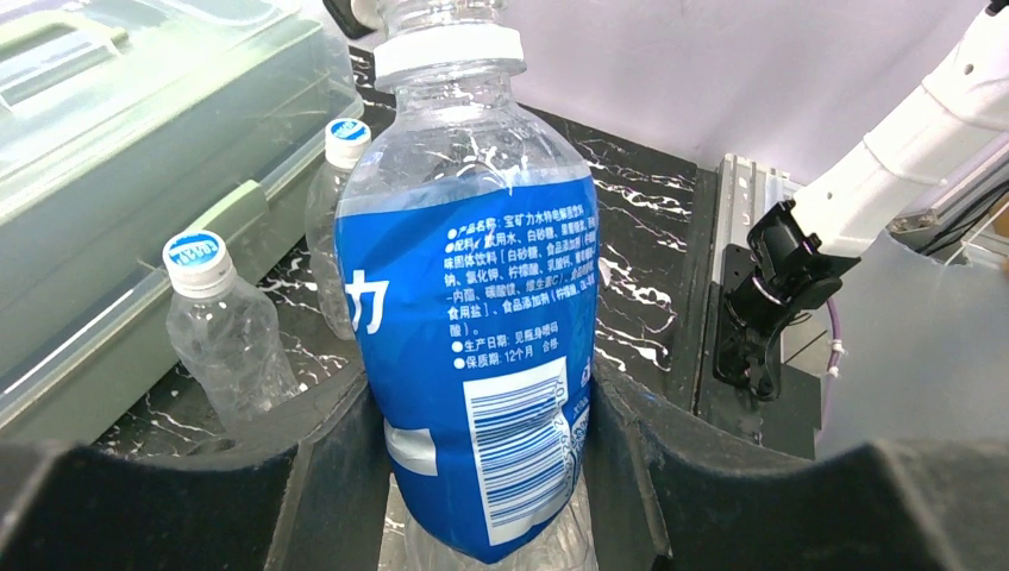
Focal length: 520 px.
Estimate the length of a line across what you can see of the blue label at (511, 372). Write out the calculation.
True span: about 4.5 cm
Endpoints: (375, 397), (591, 359)
Apparent span = sqrt((591 - 375)^2 + (397 - 359)^2) = 219 px
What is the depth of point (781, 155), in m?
0.73
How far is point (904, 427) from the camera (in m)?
0.53
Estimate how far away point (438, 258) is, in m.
0.09
